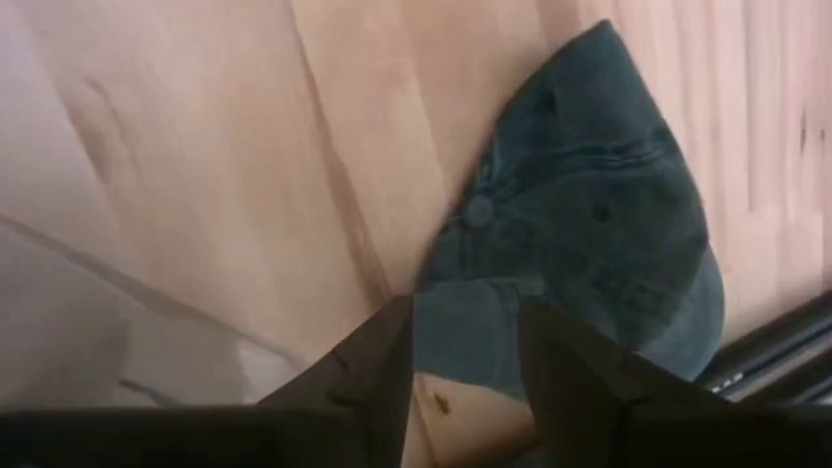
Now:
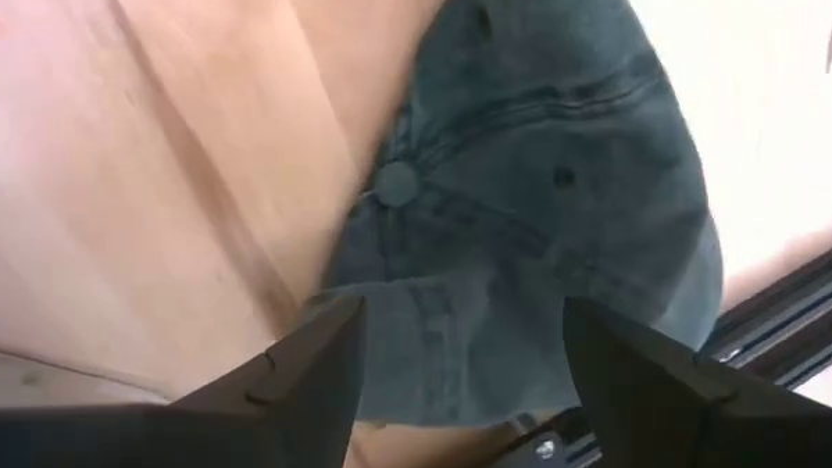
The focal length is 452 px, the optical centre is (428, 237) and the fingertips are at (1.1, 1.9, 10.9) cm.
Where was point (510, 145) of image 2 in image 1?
[562, 187]
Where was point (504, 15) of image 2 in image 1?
[565, 97]
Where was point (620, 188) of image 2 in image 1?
[644, 221]
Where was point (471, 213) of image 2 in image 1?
[531, 235]
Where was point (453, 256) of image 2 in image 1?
[516, 266]
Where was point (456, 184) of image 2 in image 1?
[520, 213]
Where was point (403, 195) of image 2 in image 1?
[482, 219]
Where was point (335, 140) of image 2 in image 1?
[436, 178]
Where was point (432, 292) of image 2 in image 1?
[506, 288]
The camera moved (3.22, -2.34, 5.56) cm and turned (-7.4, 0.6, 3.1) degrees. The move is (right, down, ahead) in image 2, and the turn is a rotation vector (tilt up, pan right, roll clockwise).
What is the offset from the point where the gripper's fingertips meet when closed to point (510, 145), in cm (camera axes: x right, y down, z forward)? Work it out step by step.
In image 1: (562, 187)
Lens distortion: small
Without the rotation = (562, 187) rotated by (7.4, -0.6, -3.1) degrees = (555, 120)
Parallax in x = 555 - 510 = 45 px
Pixels from centre = 555 - 428 = 127 px
Depth = (focal length * move right - pixels from centre * move ahead) / parallax = (452 * 3.22 - 127 * 5.56) / 45 = (1455.44 - 706.12) / 45 = 749.32 / 45 = 16.7 cm
Right of the camera = (x - centre x) * depth / focal length = (510 - 428) * 16.7 / 452 = 3.0 cm
Down from the camera = (y - centre y) * depth / focal length = (145 - 237) * 16.7 / 452 = -3.4 cm
Offset = (right, down, depth) - fingertips = (3.0, -3.4, 16.7) - (1.1, 1.9, 10.9) = (1.9, -5.3, 5.8) cm
Between the fingers? no
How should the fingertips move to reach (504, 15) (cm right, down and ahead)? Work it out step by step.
In image 1: (565, 97)
Lens distortion: small
Without the rotation = (565, 97) rotated by (7.4, -0.6, -3.1) degrees = (557, 23)
Parallax in x = 557 - 504 = 53 px
Pixels from centre = 557 - 428 = 129 px
Depth = (focal length * move right - pixels from centre * move ahead) / parallax = (452 * 3.22 - 129 * 5.56) / 53 = (1455.44 - 717.24) / 53 = 738.2 / 53 = 13.9 cm
Right of the camera = (x - centre x) * depth / focal length = (504 - 428) * 13.9 / 452 = 2.3 cm
Down from the camera = (y - centre y) * depth / focal length = (15 - 237) * 13.9 / 452 = -6.8 cm
Offset = (right, down, depth) - fingertips = (2.3, -6.8, 13.9) - (1.1, 1.9, 10.9) = (1.2, -8.7, 3.0) cm
Between the fingers? no
